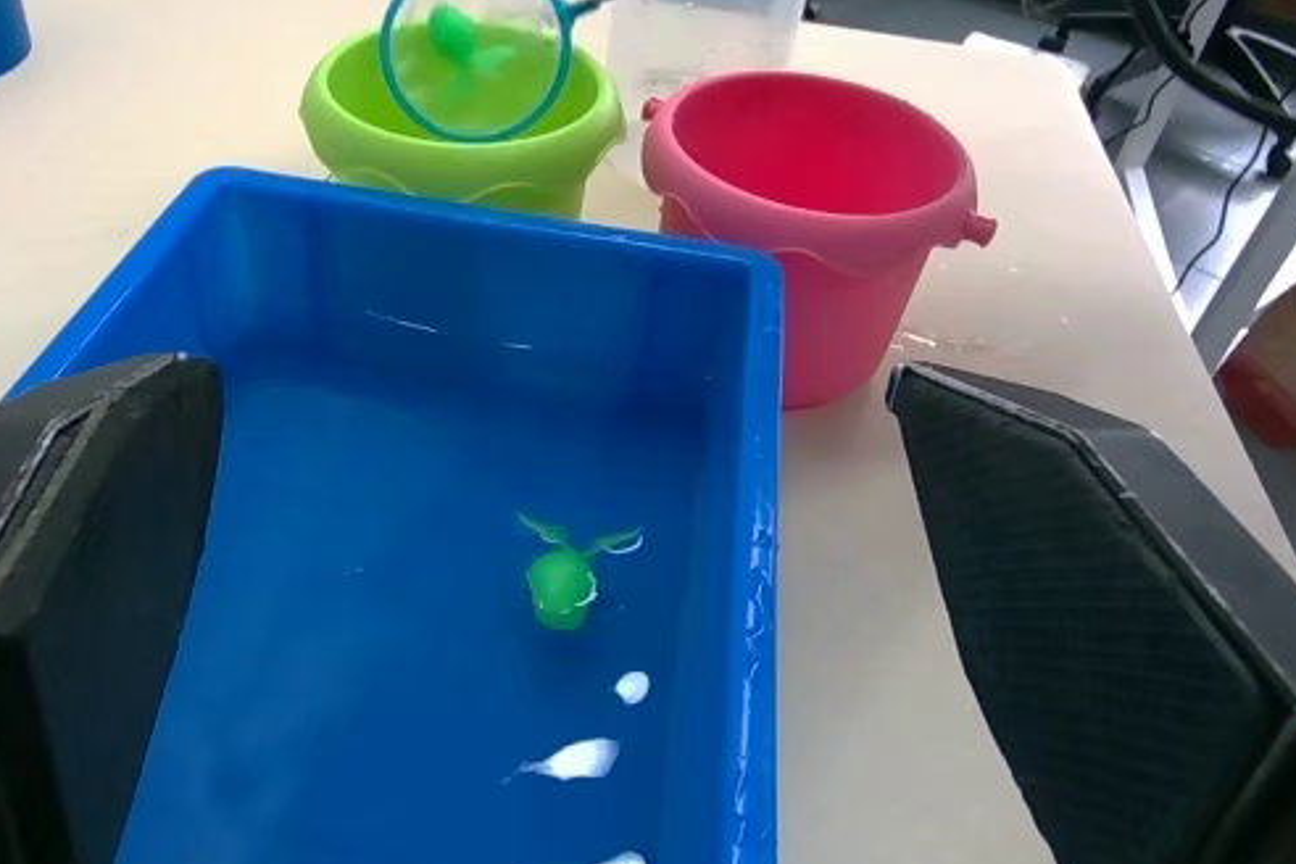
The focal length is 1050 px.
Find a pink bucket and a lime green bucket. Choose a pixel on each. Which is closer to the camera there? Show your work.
Pink bucket: at (828, 175), depth ≈ 40.5 cm
Lime green bucket: at (364, 138), depth ≈ 34.3 cm
Comparison: 34.3 < 40.5
Answer: lime green bucket
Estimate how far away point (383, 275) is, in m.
0.345
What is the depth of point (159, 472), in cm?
7.9
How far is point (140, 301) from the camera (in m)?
0.293
